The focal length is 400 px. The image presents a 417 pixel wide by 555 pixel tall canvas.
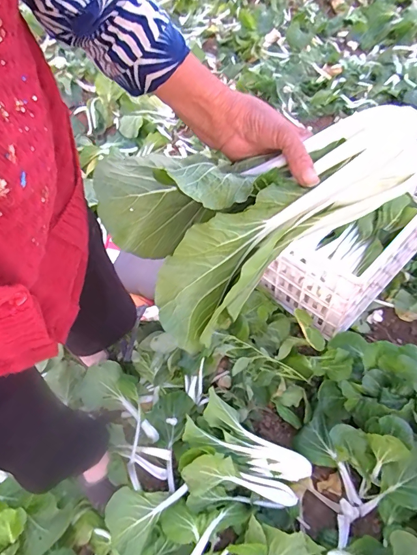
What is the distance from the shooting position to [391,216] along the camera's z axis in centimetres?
98.6

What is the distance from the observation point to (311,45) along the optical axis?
1938 mm

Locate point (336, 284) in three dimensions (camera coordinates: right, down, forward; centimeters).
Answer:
(30.1, 1.8, 95.5)

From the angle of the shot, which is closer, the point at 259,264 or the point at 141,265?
the point at 259,264

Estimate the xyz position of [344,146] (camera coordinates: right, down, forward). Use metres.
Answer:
(0.123, -0.119, 0.372)

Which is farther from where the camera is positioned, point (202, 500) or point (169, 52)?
point (202, 500)

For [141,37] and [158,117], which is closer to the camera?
[141,37]

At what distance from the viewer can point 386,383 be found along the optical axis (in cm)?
92.6

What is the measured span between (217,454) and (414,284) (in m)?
0.81

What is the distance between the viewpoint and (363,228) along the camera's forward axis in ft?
3.32

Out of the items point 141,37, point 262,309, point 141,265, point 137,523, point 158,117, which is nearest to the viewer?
point 141,37

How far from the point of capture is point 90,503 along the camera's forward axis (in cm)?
89.1

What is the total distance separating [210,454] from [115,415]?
0.31 meters

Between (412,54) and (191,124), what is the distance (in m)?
2.00

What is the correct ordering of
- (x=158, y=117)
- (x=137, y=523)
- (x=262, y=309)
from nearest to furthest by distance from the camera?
(x=137, y=523) → (x=262, y=309) → (x=158, y=117)

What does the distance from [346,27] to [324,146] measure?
76.66 inches

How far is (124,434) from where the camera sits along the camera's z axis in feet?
3.23

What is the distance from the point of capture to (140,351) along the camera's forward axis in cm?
104.4

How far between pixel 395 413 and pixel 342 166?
67.8 cm

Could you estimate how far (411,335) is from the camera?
117.9 cm

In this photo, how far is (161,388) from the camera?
3.368 ft

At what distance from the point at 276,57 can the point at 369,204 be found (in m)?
1.78

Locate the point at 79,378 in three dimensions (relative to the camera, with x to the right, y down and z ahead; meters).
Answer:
(-0.368, 0.287, 1.096)
